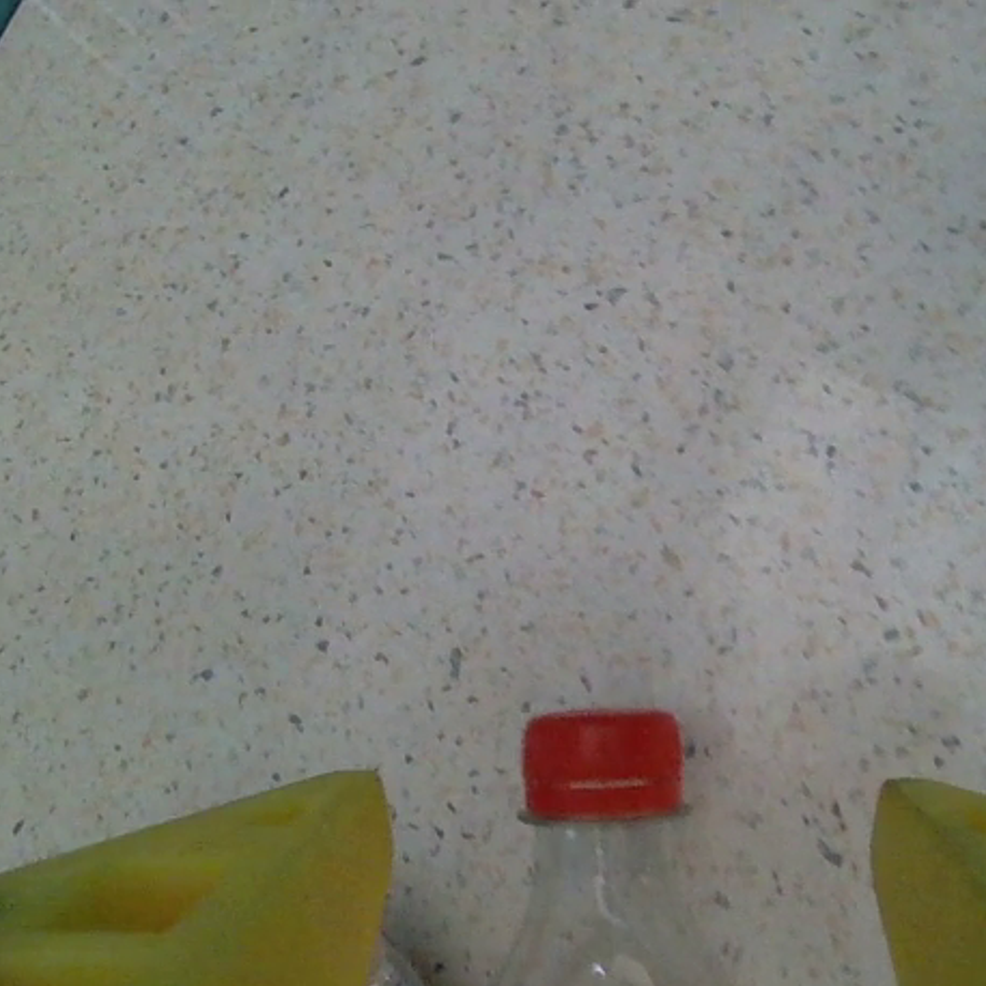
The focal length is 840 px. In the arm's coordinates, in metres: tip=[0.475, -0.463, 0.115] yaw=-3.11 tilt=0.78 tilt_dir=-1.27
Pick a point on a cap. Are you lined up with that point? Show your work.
Cap: at (599, 763)
Spot straight below the gripper: (741, 785)
Offset right in the picture ≈ -0.021 m
Offset up in the picture ≈ 0.005 m
Picture right, in the arm's axes = (cos(yaw), sin(yaw)) = (cos(-3.11), sin(-3.11)) = (-1.000, -0.032)
Picture up, in the arm's axes = (-sin(yaw), cos(yaw)) = (0.032, -1.000)
Move = offset right * picture right + offset up * picture up = -0.021 * (-1.000, -0.032) + 0.005 * (0.032, -1.000) = (0.021, -0.004) m
New position = tip + move = (0.475, -0.463) + (0.021, -0.004) = (0.496, -0.467) m
Length of the move = sqrt(0.021^2 + (-0.004)^2) = 0.021 m
Lined up (within 0.02 m)? 0.021 >= 0.02, so no
